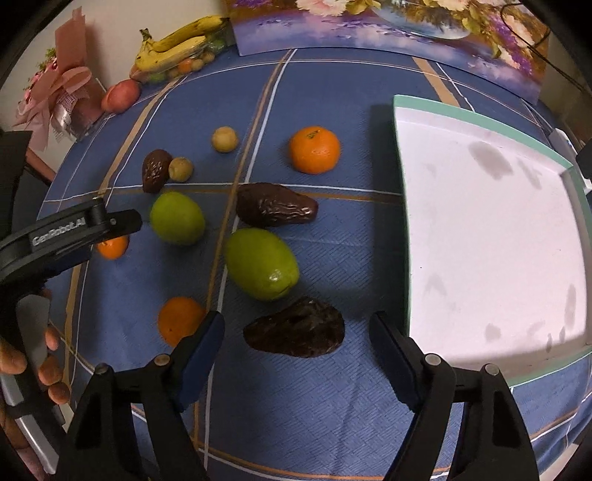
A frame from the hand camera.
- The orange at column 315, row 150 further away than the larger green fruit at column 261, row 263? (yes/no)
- Yes.
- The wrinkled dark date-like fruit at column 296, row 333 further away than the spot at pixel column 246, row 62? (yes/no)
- No.
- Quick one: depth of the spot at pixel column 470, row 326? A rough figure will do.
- Around 12 cm.
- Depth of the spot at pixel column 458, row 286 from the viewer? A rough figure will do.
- Around 13 cm.
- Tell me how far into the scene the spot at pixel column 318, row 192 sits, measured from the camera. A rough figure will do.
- Around 16 cm.
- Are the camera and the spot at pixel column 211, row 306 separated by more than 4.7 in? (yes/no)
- Yes.
